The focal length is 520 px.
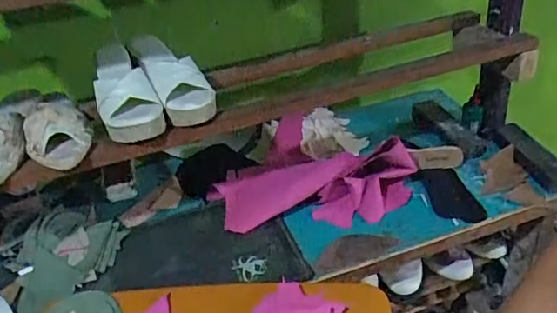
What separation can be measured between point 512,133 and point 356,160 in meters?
0.35

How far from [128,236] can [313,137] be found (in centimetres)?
41.9

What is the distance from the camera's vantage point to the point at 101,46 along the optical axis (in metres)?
0.96

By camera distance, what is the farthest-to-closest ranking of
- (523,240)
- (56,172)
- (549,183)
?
(523,240) > (549,183) > (56,172)

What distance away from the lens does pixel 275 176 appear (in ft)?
3.37

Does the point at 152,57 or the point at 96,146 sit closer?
the point at 96,146

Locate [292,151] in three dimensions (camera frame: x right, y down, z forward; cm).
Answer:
(3.1, -1.0, 111.6)

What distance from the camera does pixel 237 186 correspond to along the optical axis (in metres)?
1.05

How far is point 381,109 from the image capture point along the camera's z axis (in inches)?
48.23

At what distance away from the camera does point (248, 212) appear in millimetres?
973

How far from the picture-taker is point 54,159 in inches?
28.65

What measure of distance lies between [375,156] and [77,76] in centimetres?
61.8

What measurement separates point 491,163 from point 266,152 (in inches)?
18.40

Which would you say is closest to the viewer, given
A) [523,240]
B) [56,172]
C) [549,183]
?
[56,172]

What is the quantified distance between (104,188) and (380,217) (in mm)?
581

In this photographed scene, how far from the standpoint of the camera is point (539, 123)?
3.864 ft

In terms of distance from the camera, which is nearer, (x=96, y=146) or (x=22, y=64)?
(x=96, y=146)

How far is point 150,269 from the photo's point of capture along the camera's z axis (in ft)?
2.93

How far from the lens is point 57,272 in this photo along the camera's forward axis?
2.883 feet

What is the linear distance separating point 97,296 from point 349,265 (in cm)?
40.1

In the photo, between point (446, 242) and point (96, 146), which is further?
point (446, 242)

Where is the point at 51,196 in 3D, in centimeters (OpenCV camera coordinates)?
(-46.7, 8.2, 106.1)

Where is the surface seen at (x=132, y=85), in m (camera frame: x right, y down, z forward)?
(-0.220, -0.107, 0.778)
